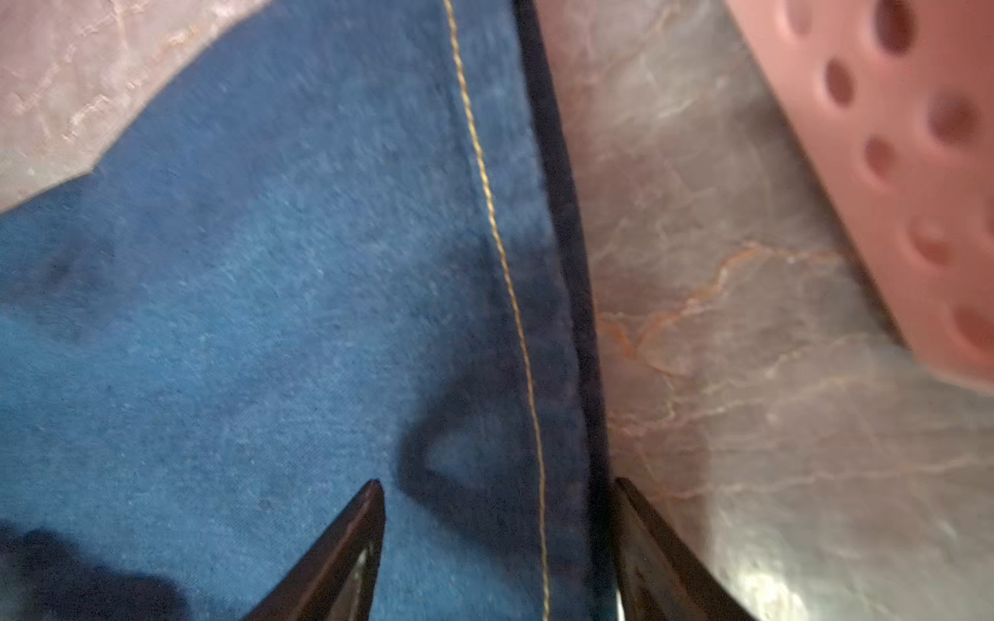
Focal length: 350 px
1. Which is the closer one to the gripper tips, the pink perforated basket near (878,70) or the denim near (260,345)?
The denim.
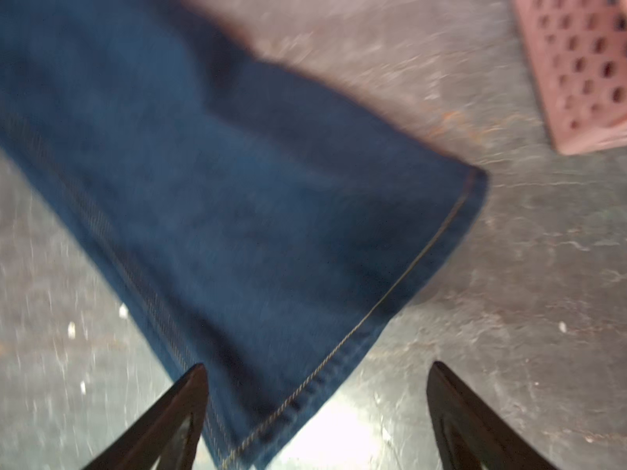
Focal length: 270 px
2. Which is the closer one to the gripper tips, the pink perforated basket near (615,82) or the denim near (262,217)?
The denim.
